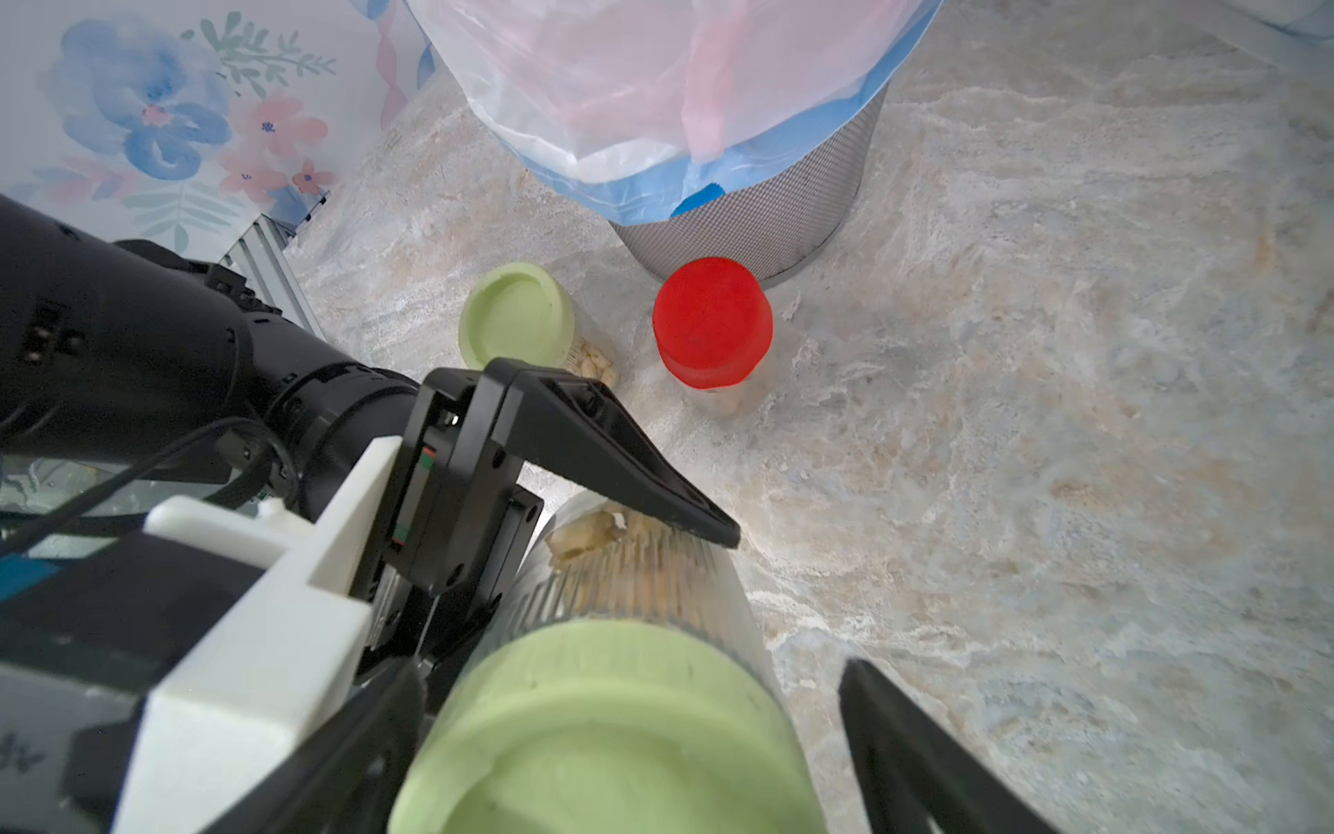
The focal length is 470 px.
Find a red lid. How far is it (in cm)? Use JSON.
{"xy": [711, 311], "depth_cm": 27.2}
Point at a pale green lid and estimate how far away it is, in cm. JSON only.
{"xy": [608, 728], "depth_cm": 7.6}
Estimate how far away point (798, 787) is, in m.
0.076
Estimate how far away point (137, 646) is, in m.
0.068
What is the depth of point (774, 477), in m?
0.367
